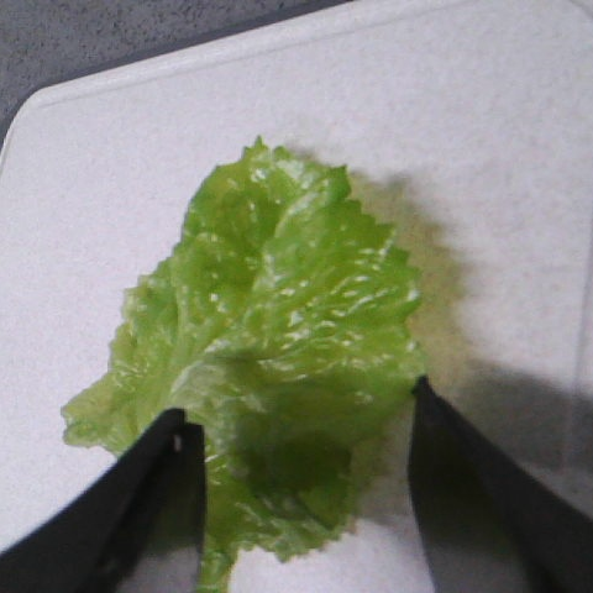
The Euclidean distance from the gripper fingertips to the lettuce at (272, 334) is 2.7 cm.
